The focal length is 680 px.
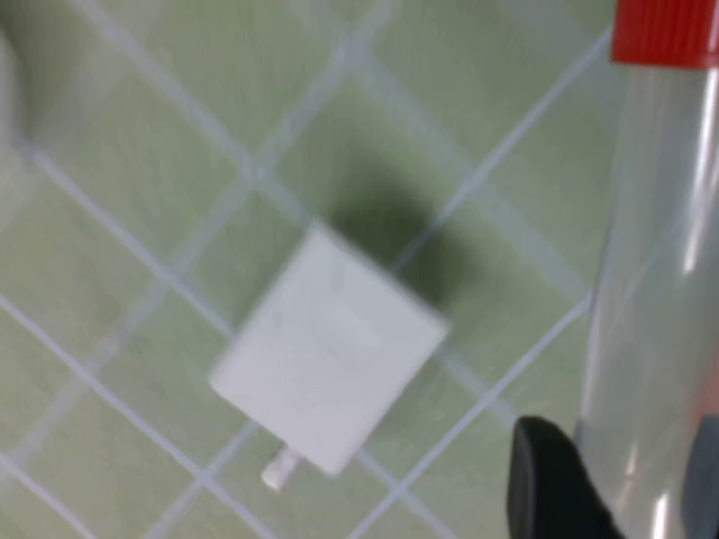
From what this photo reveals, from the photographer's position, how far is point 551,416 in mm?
252

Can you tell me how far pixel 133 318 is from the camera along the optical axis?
9.71 inches

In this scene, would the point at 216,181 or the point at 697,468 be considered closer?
the point at 697,468

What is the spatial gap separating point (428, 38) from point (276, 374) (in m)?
0.125

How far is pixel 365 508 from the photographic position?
0.839ft

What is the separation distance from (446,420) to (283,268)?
0.271 ft

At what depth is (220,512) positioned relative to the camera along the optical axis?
0.255 metres

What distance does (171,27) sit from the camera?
0.230m

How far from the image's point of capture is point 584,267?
9.76 inches

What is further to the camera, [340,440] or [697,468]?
[340,440]

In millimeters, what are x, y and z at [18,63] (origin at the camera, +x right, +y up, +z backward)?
(-113, 73, -234)

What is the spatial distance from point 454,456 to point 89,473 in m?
0.135

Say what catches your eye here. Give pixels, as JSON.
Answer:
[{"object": "tube", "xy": [657, 282]}]

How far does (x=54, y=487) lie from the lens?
253 millimetres

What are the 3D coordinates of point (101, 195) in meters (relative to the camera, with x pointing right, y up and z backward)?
(-0.087, 0.029, -0.240)

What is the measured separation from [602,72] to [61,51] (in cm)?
18.5

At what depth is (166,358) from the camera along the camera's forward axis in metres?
0.249
